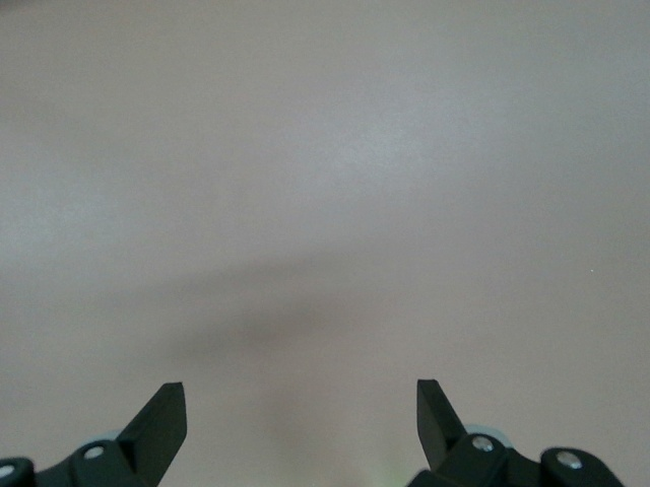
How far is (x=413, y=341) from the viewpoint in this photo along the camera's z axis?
25.90 inches

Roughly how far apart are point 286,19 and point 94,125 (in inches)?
13.66

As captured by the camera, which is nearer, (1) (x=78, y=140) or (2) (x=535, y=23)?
(2) (x=535, y=23)

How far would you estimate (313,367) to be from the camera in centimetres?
67.0

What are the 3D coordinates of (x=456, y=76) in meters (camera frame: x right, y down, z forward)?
(0.198, -0.259, 0.600)

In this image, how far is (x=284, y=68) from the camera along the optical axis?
605 millimetres

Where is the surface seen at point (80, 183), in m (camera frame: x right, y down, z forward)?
(-0.403, -0.101, 0.636)

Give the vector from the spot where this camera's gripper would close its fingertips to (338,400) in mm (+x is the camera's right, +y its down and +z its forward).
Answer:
(30, 208, 512)

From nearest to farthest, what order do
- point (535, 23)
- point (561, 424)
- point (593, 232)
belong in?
point (535, 23) < point (593, 232) < point (561, 424)

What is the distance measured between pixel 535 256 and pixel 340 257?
0.317 meters

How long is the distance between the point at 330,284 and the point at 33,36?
60.9cm

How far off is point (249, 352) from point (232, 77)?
44.9cm

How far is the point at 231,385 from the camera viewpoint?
0.677 meters

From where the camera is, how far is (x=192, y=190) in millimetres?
635

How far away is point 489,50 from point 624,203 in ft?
1.062

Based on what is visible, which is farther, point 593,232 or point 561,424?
point 561,424

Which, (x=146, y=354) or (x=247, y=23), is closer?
(x=247, y=23)

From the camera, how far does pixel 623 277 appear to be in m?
0.635

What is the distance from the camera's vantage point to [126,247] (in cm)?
64.9

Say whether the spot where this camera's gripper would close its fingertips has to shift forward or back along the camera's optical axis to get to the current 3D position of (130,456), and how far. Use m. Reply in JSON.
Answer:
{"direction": "back", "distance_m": 0.050}

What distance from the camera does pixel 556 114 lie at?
1.980 ft

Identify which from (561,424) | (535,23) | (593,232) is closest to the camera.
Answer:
(535,23)

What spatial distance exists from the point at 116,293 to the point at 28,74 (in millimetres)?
373

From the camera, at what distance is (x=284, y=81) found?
60.8cm

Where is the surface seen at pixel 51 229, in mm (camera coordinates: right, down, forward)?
(-459, -25, 647)

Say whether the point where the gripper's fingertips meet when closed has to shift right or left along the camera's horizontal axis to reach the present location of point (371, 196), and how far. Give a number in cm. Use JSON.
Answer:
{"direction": "right", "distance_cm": 8.0}

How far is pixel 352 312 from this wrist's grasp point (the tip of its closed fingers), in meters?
0.497
